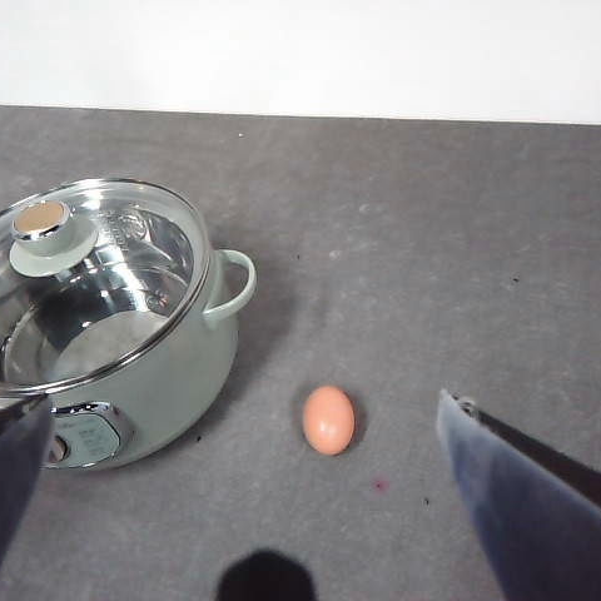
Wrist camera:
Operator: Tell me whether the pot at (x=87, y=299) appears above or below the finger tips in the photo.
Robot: Above.
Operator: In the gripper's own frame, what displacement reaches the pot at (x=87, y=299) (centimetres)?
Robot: Left by 16.5 centimeters; down by 12.6 centimeters; forward by 39.3 centimeters.
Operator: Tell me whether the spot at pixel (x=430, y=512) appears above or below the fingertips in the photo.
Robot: Below.
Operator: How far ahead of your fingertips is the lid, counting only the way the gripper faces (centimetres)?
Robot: 38.4 centimeters.
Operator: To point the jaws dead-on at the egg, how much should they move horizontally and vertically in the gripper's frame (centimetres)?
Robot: Right by 5.6 centimeters; down by 17.7 centimeters.
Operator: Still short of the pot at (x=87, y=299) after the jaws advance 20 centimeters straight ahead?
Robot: Yep.
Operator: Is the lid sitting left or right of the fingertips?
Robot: Left.
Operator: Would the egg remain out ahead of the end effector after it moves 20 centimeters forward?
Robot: Yep.
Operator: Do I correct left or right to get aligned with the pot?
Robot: Left.
